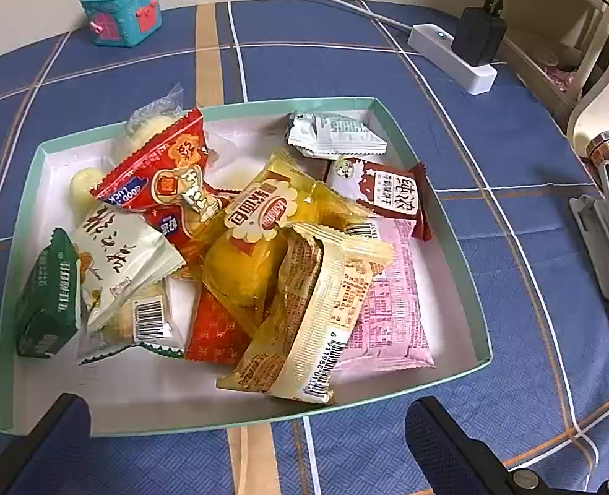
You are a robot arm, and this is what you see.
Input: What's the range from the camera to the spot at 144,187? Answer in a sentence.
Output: It's about 18.9 cm away.
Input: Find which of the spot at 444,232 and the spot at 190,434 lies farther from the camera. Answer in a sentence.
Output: My answer is the spot at 444,232.
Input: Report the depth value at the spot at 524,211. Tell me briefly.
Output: 30.5 cm from the camera.
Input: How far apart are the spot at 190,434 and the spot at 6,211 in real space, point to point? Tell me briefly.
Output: Estimated: 24.1 cm.
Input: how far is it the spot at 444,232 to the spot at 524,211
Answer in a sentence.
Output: That's roughly 12.3 cm.
